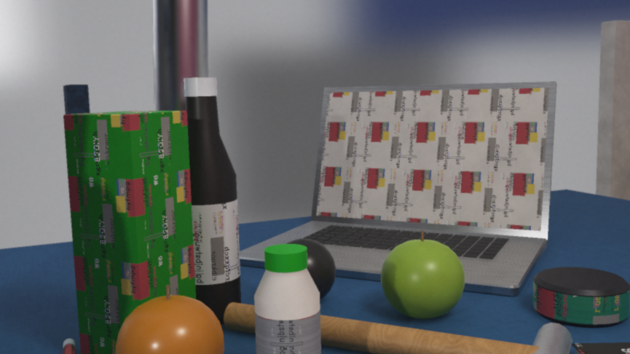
Input: What's the z-distance of the laptop at (433,178) from the camera (centimetres)? Don't use digits.
Output: Ninety-six centimetres
Input: How far back from the lens is the can at (581,296) (centimetres)? Don't use digits.
Output: Fifty-eight centimetres
Input: Let me know the depth of the bottle at (212,201). I need it in centimetres. Don't use digits.
Output: Sixty centimetres
Input: How far away from the viewer does the point at (139,227) sit (centimetres)? Don't use digits.
Output: Fifty centimetres
Input: Find the distance between the box at (127,217) and the camera. I need it in centimetres. Don't use digits.
Output: Fifty centimetres
Input: Guess how far the point at (599,291) is from the lens. I need it in centimetres. Don't use digits.
Output: Fifty-eight centimetres
